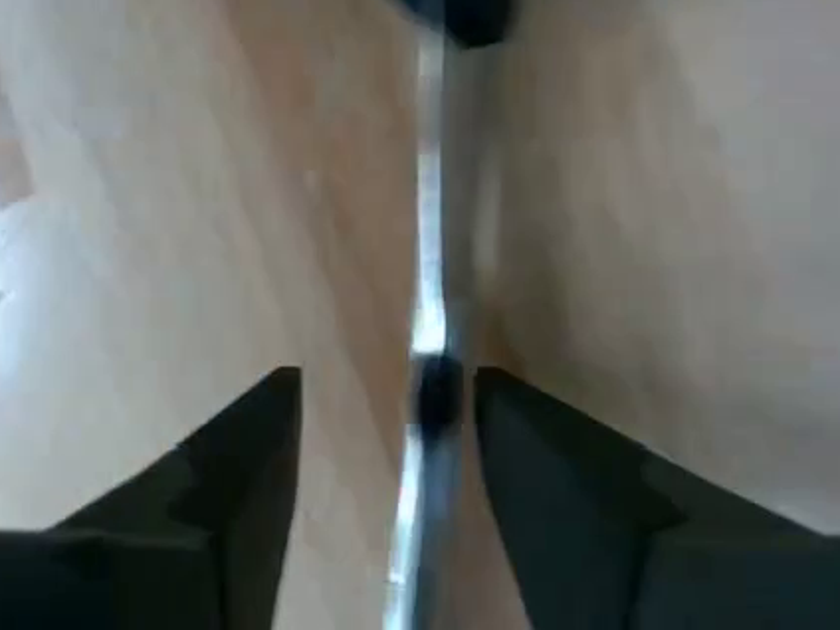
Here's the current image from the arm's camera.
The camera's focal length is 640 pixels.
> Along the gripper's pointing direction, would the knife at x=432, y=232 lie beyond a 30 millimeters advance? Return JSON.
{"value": false}
